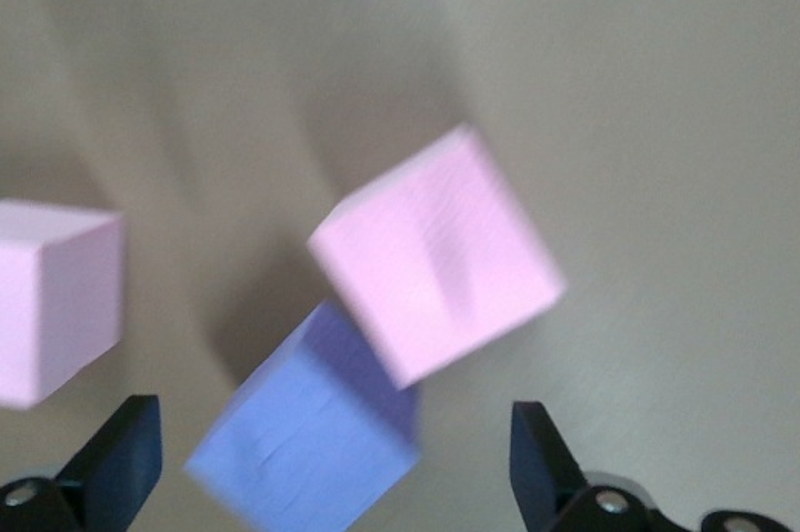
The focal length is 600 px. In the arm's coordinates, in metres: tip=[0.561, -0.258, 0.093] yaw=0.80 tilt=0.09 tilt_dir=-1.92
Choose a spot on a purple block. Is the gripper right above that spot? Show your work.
Purple block: pixel (313, 438)
Going straight down, the gripper lands at: (370, 319)
Offset right in the image ~ -0.015 m
Offset up in the image ~ -0.023 m
Image right, in the arm's axes = (cos(yaw), sin(yaw)) = (cos(0.80), sin(0.80)) = (0.697, 0.717)
Image up, in the arm's axes = (-sin(yaw), cos(yaw)) = (-0.717, 0.697)
Move = offset right * image right + offset up * image up = -0.015 * (0.697, 0.717) + (-0.023) * (-0.717, 0.697) = (0.006, -0.027) m
Goal = tip + move = (0.561, -0.258) + (0.006, -0.027) = (0.567, -0.285) m
Length of the move = sqrt(0.006**2 + (-0.027)**2) = 0.028 m
Lined up (within 0.02 m)? 0.028 >= 0.02, so no
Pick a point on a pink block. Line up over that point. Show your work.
Pink block: pixel (5, 288)
Going straight down, the gripper lands at: (370, 319)
Offset right in the image ~ -0.123 m
Offset up in the image ~ 0.030 m
Image right, in the arm's axes = (cos(yaw), sin(yaw)) = (cos(0.80), sin(0.80)) = (0.697, 0.717)
Image up, in the arm's axes = (-sin(yaw), cos(yaw)) = (-0.717, 0.697)
Move = offset right * image right + offset up * image up = -0.123 * (0.697, 0.717) + 0.030 * (-0.717, 0.697) = (-0.107, -0.067) m
Goal = tip + move = (0.561, -0.258) + (-0.107, -0.067) = (0.454, -0.325) m
Length of the move = sqrt((-0.107)**2 + (-0.067)**2) = 0.126 m
Lined up before moving (within 0.02 m)? 0.126 >= 0.02, so no
